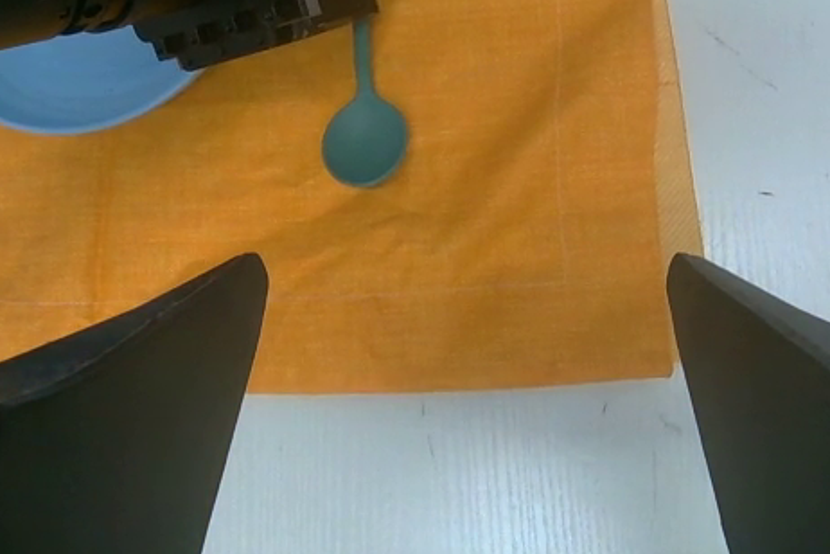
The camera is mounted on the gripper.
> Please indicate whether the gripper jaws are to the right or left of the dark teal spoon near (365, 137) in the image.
right
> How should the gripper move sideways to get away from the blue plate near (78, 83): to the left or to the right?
right
